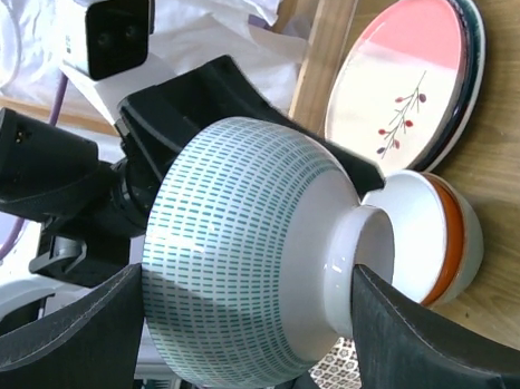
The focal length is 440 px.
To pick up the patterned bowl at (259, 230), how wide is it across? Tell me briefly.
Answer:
8.9 centimetres, roughly.
